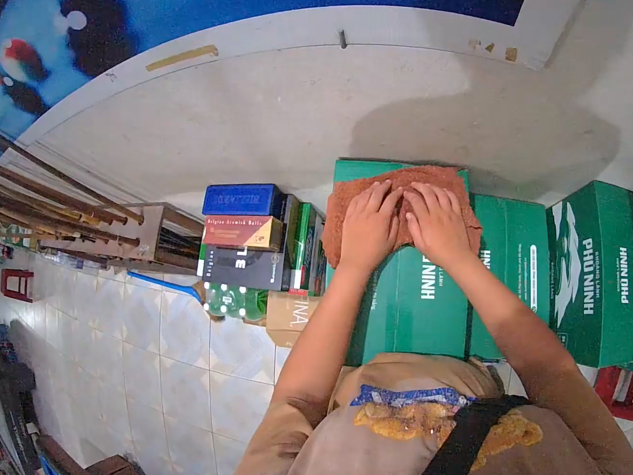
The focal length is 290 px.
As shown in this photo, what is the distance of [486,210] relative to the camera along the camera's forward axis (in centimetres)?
57.9

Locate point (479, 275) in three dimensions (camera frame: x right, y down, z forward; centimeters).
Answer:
(23.9, 5.6, 38.4)

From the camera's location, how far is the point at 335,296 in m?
0.434

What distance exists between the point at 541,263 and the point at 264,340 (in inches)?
53.27

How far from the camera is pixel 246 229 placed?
27.54 inches

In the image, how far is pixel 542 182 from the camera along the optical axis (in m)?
0.459

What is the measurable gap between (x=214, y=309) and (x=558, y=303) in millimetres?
1213

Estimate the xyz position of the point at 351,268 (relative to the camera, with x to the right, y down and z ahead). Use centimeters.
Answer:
(5.4, 4.8, 45.1)

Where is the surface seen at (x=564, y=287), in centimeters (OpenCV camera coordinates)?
(52.7, 10.2, 45.8)

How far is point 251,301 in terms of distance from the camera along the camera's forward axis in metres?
1.175

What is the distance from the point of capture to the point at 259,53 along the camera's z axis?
282mm

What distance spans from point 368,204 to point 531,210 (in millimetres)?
431

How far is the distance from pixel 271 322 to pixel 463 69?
3.497 ft

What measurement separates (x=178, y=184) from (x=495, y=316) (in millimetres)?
853

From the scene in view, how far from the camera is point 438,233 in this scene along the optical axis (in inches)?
17.15

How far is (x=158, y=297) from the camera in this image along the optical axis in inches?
64.56

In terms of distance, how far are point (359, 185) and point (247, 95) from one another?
0.812 ft

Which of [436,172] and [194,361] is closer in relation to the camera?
[436,172]

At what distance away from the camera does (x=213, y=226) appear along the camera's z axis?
2.367ft

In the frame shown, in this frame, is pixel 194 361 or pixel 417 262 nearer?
pixel 417 262

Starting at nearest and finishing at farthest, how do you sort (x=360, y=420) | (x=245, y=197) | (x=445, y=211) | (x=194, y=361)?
(x=360, y=420) → (x=445, y=211) → (x=245, y=197) → (x=194, y=361)

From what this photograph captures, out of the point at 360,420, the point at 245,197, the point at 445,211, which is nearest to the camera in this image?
the point at 360,420

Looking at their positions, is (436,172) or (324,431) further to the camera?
(436,172)
